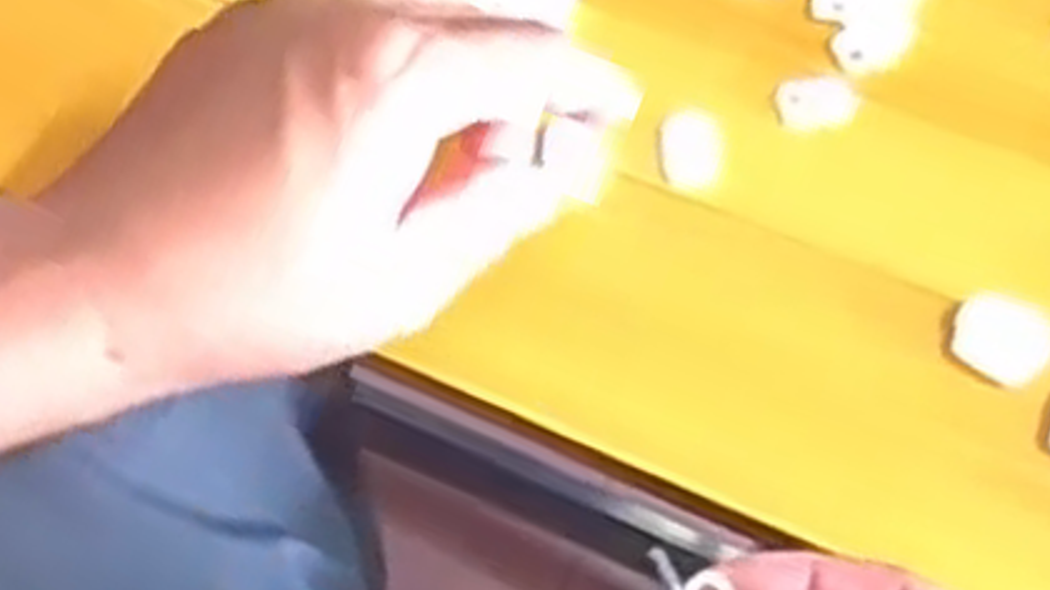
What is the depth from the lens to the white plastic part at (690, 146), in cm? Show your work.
Edge pixels: (689, 109), (689, 192)
Physical size across the view ≈ 2.2 cm
Size in the image = 192 - 109 = 83 px
Focal length ≈ 1740 px
Distance from the camera = focal length · physical size / size in the image = 1740 · 2.2 / 83 = 46.1 cm
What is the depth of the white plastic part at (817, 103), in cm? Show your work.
Edge pixels: (775, 109), (859, 98)
Physical size across the view ≈ 2.3 cm
Size in the image = √((859 - 775)² + (109 - 98)²) = 85 px
Distance from the camera = focal length · physical size / size in the image = 1740 · 2.3 / 85 = 47.1 cm
